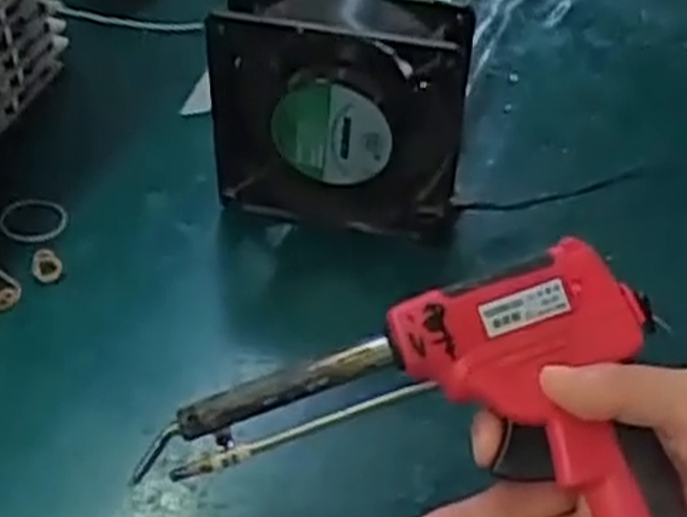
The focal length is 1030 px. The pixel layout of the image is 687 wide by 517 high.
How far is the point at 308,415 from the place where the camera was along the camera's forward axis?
15.24 inches

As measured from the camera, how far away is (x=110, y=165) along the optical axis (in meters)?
0.605

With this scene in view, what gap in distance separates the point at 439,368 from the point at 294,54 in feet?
0.585

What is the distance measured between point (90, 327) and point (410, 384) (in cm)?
18.0

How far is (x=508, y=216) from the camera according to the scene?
539 mm

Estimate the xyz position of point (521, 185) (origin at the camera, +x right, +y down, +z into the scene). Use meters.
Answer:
(0.095, -0.039, 0.546)

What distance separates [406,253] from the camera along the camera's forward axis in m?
0.533

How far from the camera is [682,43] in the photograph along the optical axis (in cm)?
65.5

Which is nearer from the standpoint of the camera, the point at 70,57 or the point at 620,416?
the point at 620,416

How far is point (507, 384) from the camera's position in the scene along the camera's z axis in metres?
0.375

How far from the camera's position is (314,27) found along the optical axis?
0.460 m

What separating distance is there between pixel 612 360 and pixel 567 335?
0.060 ft

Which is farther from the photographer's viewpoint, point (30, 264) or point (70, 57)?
point (70, 57)

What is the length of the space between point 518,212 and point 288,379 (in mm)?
202

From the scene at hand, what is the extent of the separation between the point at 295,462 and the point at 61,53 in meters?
0.318

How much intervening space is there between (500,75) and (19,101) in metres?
0.287

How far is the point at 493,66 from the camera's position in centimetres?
64.4

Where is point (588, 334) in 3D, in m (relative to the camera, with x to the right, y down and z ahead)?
(0.090, 0.028, 0.378)

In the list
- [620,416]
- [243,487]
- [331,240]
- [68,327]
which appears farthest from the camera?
[331,240]

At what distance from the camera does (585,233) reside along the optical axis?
0.558 metres

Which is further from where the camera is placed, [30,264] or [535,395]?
[30,264]

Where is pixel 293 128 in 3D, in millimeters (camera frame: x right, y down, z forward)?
(-24, -63, 498)

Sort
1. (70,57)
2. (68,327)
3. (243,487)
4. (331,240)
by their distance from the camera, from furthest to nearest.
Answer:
(70,57), (331,240), (68,327), (243,487)
